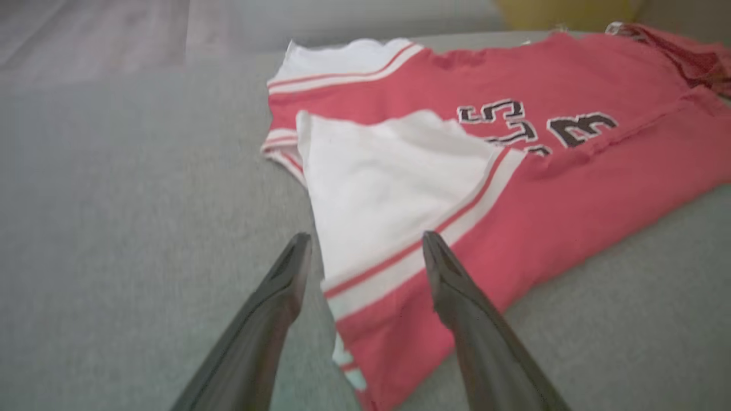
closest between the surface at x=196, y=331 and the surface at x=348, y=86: The surface at x=196, y=331
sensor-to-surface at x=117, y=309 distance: 123 millimeters
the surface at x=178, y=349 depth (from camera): 116 millimeters
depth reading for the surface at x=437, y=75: 262 millimeters
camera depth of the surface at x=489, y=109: 235 millimeters
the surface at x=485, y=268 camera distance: 148 millimeters
